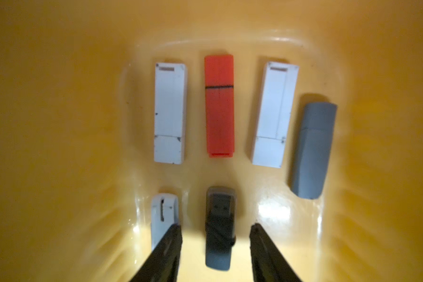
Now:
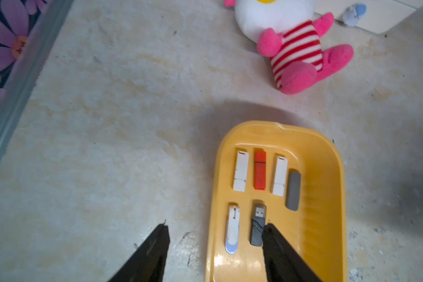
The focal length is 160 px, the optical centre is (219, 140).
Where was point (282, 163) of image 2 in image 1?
[282, 82]
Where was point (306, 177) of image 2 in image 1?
[351, 113]
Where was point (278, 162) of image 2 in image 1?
[268, 80]
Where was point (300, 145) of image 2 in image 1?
[340, 2]
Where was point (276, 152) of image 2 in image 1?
[263, 52]
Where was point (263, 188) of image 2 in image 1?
[228, 153]
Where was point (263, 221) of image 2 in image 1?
[227, 225]
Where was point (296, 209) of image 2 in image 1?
[316, 194]
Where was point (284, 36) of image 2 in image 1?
out of view
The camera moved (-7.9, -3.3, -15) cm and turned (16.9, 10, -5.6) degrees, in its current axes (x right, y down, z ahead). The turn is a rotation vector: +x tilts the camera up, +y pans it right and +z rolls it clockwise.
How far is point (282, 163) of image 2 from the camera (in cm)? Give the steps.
Match in image 1: (282, 82)
Lens distortion: small
With the camera's turn undone = (282, 82) rotated by (-16.9, -10, 5.6) degrees = (252, 138)
Parallax in x = 252 - 282 = -30 px
Pixels from centre = 252 - 219 = 33 px
Depth = (focal length * move right - pixels from centre * move ahead) / parallax = (160 * (-7.9) - 33 * (-15)) / (-30) = (-1264 - (-495)) / (-30) = -769 / (-30) = 25.6 cm
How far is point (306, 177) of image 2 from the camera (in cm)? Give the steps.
Match in image 1: (351, 113)
Lens distortion: small
With the camera's turn undone = (351, 113) rotated by (-16.9, -10, 5.6) degrees = (310, 171)
Parallax in y = 171 - 177 = -6 px, too small to triangulate
Depth by eye: about 25.0 cm
